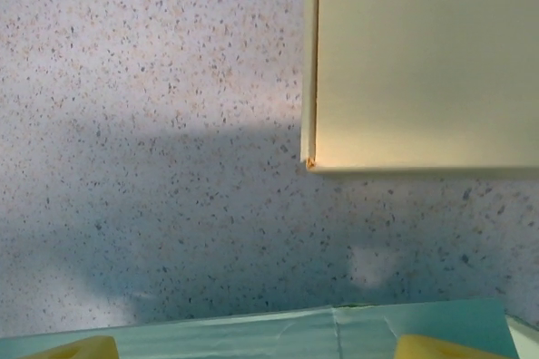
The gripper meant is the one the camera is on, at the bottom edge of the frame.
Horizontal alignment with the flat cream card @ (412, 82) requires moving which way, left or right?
Right
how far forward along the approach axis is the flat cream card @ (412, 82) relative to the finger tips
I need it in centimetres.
8.3 cm
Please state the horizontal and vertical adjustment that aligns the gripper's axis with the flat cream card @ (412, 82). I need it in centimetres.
Right: 6.3 cm; up: 6.0 cm
